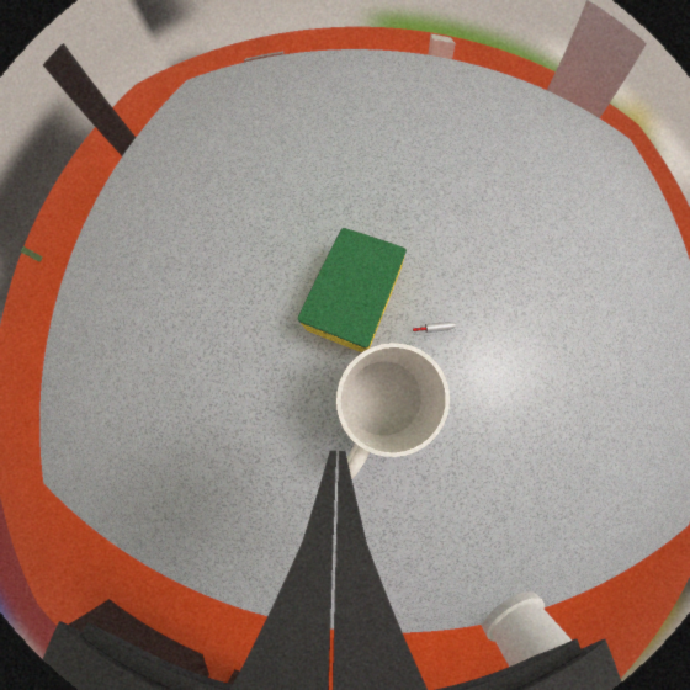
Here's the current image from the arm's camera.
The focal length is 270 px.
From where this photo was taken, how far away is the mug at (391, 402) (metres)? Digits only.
0.255

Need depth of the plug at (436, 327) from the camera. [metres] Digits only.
0.260

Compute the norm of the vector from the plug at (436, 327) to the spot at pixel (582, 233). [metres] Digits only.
0.317

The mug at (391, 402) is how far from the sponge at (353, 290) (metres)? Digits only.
0.112

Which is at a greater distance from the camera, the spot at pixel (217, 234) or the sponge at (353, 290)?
spot at pixel (217, 234)

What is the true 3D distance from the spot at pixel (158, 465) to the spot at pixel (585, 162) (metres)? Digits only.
0.912

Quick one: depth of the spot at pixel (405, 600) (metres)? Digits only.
0.212

